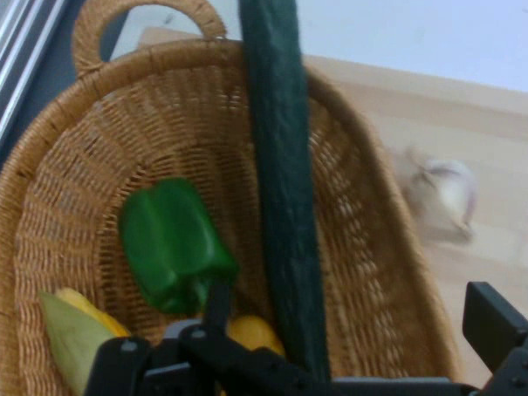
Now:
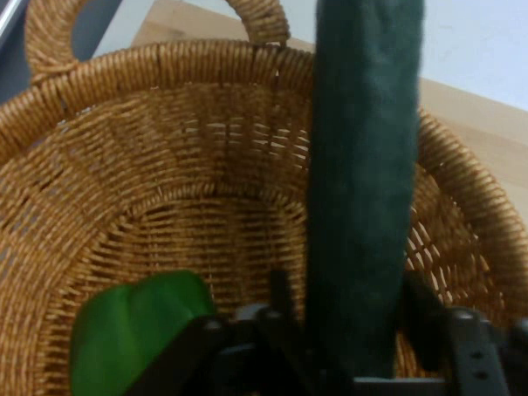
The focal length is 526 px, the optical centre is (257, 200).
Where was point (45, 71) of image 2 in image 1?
[85, 69]
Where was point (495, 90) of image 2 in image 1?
[381, 56]
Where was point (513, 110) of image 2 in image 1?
[394, 67]
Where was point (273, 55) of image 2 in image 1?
[219, 45]
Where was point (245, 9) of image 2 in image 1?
[198, 18]
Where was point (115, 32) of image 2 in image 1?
[118, 54]
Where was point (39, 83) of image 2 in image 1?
[82, 77]
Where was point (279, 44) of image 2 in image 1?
[221, 37]
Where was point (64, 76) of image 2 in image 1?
[96, 71]
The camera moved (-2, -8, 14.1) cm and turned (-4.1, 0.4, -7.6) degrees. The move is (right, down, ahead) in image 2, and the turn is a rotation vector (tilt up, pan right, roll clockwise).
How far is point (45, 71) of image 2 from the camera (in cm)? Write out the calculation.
Same point in image 1: (85, 69)
Lens distortion: small
Without the rotation = (85, 69) rotated by (4.1, -0.4, 7.6) degrees = (99, 5)
Parallax in y = 5 - 71 = -66 px
Pixels from centre = 5 - 200 = -195 px
Depth = (focal length × move down - pixels from centre × move ahead) / parallax = (526 × (-8) - (-195) × 14.1) / (-66) = (-4208 - (-2749.5)) / (-66) = -1458.5 / (-66) = 22.1 cm
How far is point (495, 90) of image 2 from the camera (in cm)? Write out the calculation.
Same point in image 1: (381, 56)
Lens distortion: small
Without the rotation = (381, 56) rotated by (4.1, -0.4, 7.6) degrees = (401, 33)
Parallax in x = 401 - 495 = -94 px
Pixels from centre = 401 - 257 = 144 px
Depth = (focal length × move right - pixels from centre × move ahead) / parallax = (526 × (-2) - 144 × 14.1) / (-94) = (-1052 - 2030.4) / (-94) = -3082.4 / (-94) = 32.8 cm
